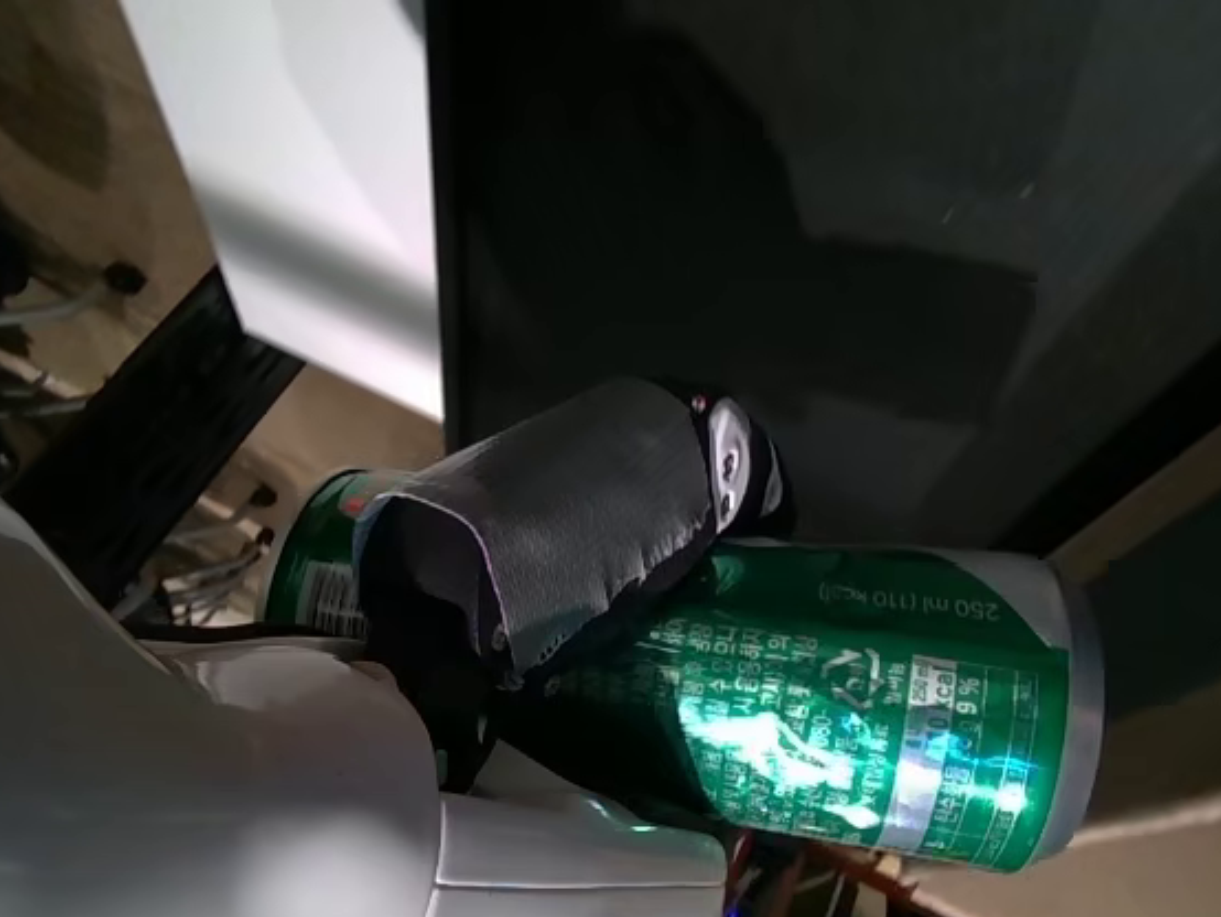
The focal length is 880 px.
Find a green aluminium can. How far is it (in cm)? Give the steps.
Pixel: (887, 699)
Edge pixels: (624, 647), (1099, 728)
Apparent span = √((1099 - 624)² + (728 - 647)²) = 482 px
True span ≈ 6.9 cm
Distance = focal length × true span / apparent span = 880 × 6.9 / 482 = 12.6 cm
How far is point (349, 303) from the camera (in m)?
0.30
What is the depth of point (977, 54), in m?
0.15
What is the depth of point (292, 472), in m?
2.37
